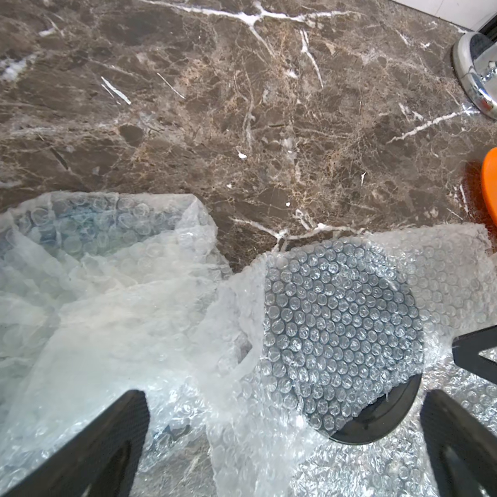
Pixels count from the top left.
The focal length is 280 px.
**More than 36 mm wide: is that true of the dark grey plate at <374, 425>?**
Nope.

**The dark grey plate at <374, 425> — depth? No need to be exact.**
21 cm from the camera.

